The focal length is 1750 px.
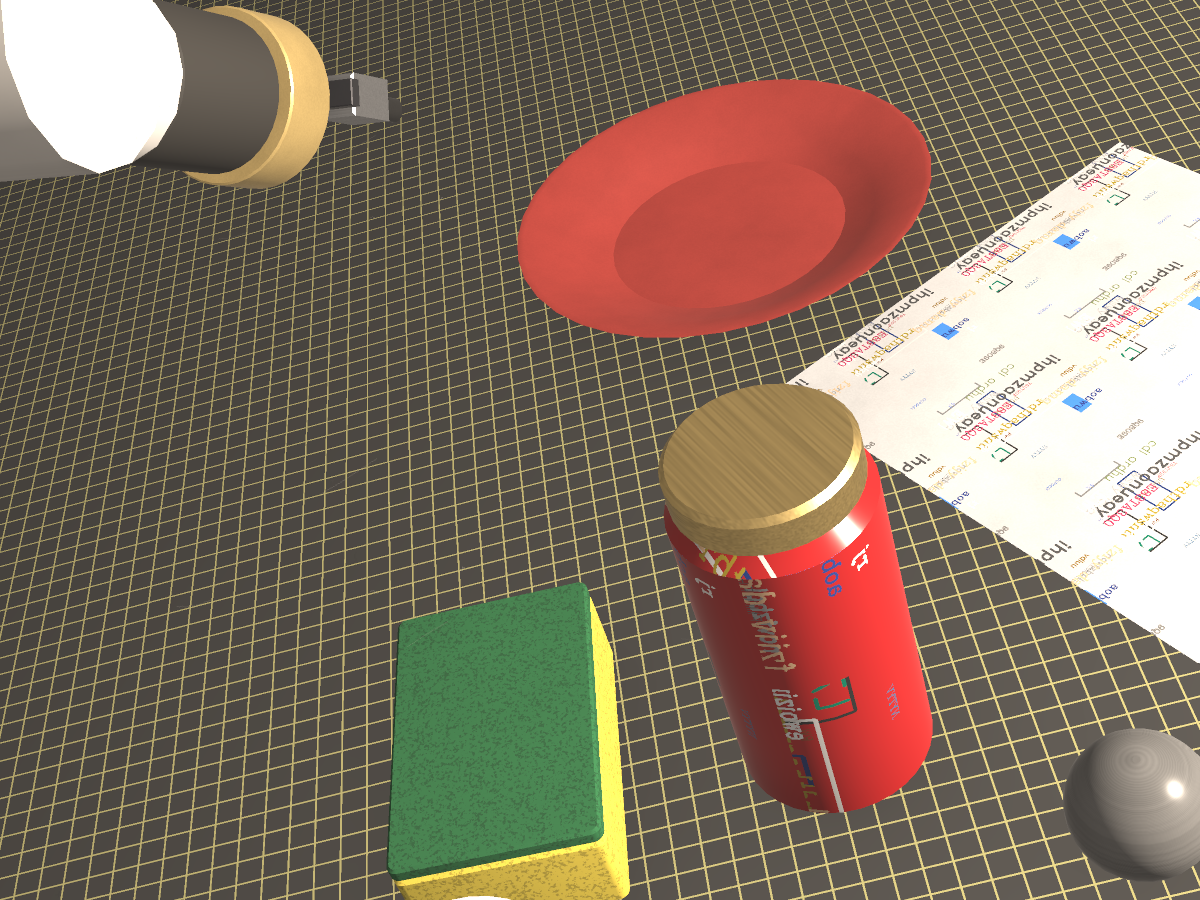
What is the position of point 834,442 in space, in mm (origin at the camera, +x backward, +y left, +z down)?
(-501, -67, -2)

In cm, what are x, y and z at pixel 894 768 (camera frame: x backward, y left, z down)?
(-56.5, -9.5, 10.3)

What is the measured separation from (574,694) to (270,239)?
16.69 inches

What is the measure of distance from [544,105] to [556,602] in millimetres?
411

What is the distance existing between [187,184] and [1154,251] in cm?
53.8

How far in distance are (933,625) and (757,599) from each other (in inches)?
5.65

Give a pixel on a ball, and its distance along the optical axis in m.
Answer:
[1136,804], 0.506 m

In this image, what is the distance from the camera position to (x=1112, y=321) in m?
0.71

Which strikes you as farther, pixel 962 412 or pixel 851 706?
pixel 962 412

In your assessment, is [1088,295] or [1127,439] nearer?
[1127,439]

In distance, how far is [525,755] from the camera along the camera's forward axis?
579 millimetres

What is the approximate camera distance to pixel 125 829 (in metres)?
0.66

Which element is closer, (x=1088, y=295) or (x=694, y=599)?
(x=694, y=599)

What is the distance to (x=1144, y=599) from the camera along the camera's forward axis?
61.0 centimetres

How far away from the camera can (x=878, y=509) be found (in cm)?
50.8

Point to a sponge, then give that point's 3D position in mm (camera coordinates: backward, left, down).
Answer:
(507,754), at (-582, 31, 101)

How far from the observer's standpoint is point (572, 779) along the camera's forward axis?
56.7cm

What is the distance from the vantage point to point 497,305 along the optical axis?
835 mm

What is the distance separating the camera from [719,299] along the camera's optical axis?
0.79m
